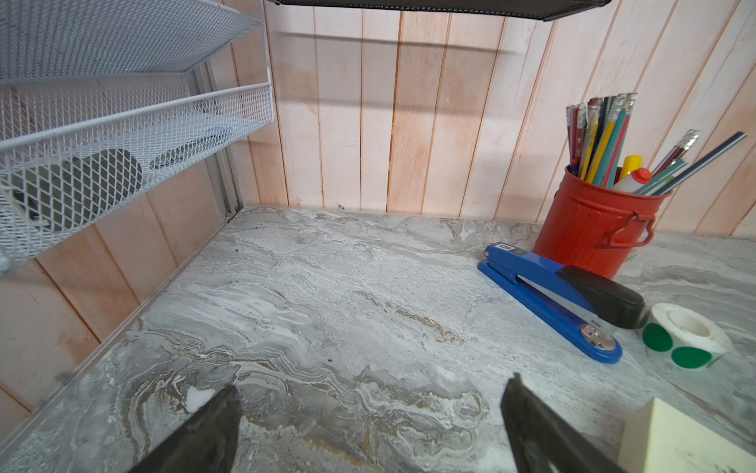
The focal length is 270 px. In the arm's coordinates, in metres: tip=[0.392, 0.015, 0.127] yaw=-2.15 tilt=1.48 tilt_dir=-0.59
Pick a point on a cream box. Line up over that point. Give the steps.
Cream box: pixel (674, 438)
Going straight down, the gripper lands: below the image
Offset right in the image: about 0.190 m
Offset up in the image: about 0.022 m
Image right, in the arm's axes = (cos(yaw), sin(yaw)) = (cos(-2.15), sin(-2.15)) = (-0.547, -0.837)
Image up, in the arm's axes = (-sin(yaw), cos(yaw)) = (0.837, -0.547)
Move = offset right * image right + offset up * image up = 0.190 * (-0.547, -0.837) + 0.022 * (0.837, -0.547) = (-0.086, -0.171) m
Goal = tip + move = (0.392, 0.015) + (-0.086, -0.171) = (0.306, -0.156) m
Length of the move = sqrt((-0.086)^2 + (-0.171)^2) = 0.191 m
Lined up already (within 0.02 m)? 0.191 >= 0.02, so no
